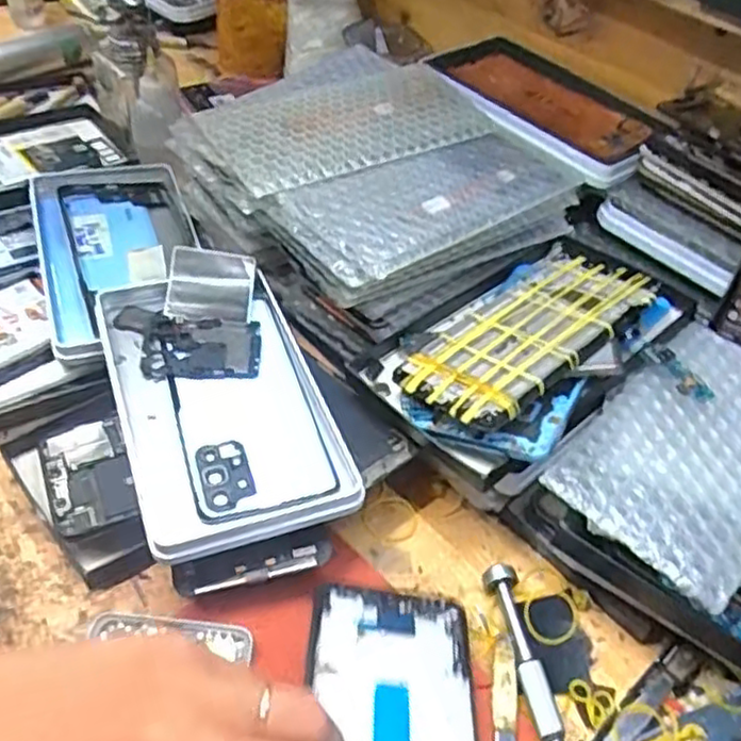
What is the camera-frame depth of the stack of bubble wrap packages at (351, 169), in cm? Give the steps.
Edges: (173, 128), (580, 184)
Actual span across the view ≈ 26.3 cm
Apparent span = √((580 - 173)² + (184 - 128)²) = 411 px
Focal length ≈ 730 px
Distance from the camera = focal length × actual span / apparent span = 730 × 26.3 / 411 = 46.7 cm
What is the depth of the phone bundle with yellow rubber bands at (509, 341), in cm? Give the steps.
Edges: (428, 406), (638, 273)
Actual span across the view ≈ 13.8 cm
Apparent span = √((638 - 428)² + (406 - 273)²) = 249 px
Distance from the camera = focal length × actual span / apparent span = 730 × 13.8 / 249 = 40.5 cm
